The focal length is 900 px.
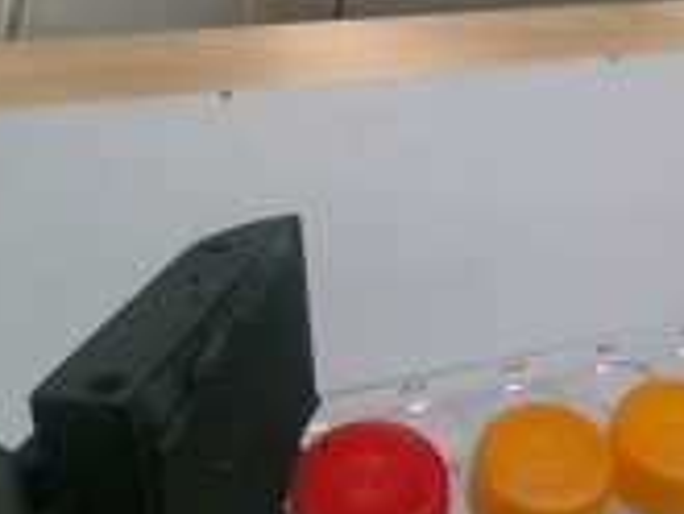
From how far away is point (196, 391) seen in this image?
0.075 meters

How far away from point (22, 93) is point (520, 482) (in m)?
0.402

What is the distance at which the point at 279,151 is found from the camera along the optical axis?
399 mm

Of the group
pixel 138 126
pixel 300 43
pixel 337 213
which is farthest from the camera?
pixel 300 43

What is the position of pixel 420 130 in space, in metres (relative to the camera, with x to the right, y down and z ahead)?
(0.037, -0.057, 0.412)

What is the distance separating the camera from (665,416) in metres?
0.131

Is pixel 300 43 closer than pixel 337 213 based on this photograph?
No

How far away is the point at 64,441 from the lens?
0.228 ft

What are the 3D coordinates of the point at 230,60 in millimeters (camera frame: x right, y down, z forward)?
(-55, -103, 495)

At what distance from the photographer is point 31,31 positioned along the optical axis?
193.4 cm

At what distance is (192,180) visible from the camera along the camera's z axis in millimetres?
383

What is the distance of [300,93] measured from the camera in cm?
43.6

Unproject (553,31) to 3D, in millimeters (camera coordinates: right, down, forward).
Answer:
(126, -136, 526)

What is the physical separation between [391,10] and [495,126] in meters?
1.655

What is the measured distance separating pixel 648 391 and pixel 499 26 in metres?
0.430

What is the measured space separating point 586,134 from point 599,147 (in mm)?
11

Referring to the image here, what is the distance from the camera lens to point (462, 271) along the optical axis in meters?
0.339

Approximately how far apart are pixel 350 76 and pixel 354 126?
78 mm

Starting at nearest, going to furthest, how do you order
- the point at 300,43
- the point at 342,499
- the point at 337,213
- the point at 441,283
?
the point at 342,499
the point at 441,283
the point at 337,213
the point at 300,43

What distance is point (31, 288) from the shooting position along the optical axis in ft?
1.107

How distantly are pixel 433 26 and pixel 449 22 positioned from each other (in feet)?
0.039
